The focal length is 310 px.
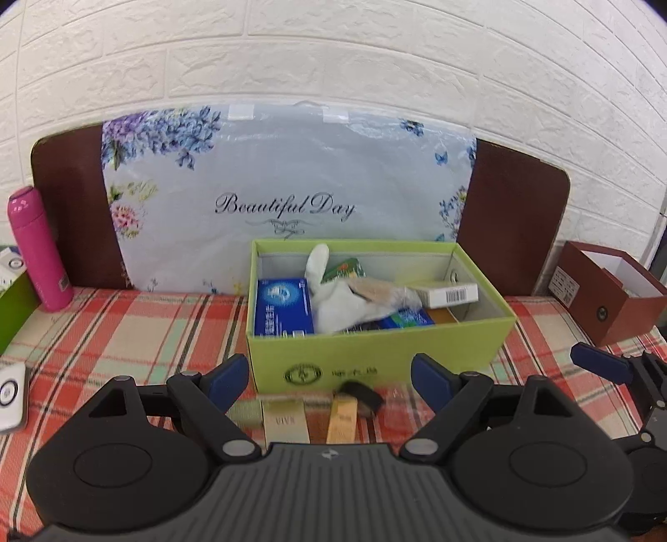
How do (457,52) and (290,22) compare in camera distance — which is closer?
(290,22)

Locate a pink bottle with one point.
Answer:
(37, 250)

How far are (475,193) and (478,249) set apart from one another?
93mm

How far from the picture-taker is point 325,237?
397mm

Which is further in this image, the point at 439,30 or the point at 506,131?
the point at 506,131

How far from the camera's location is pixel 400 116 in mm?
338

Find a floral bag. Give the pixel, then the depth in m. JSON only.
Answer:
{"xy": [287, 200], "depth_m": 0.365}

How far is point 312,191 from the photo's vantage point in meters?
0.361

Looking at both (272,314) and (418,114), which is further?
(418,114)

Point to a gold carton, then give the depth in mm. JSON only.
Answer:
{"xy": [285, 421], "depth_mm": 254}

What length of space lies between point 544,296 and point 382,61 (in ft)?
1.640

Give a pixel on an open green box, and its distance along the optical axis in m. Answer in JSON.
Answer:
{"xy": [374, 354], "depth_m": 0.277}

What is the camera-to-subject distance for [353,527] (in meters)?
0.037

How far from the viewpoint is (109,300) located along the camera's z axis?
379 mm

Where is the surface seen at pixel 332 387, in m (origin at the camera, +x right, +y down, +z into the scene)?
(0.004, 0.106, 0.302)

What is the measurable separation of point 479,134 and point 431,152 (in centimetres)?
9.2

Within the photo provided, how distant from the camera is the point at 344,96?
32.1 cm

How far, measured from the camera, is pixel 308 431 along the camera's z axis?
0.877ft

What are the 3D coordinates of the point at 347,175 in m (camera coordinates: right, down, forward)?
(0.022, -0.127, 0.354)

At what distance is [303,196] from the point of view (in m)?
0.363

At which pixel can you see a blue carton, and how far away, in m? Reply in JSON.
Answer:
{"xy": [284, 306], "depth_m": 0.310}

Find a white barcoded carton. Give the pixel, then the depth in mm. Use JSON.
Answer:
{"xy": [448, 293], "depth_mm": 328}
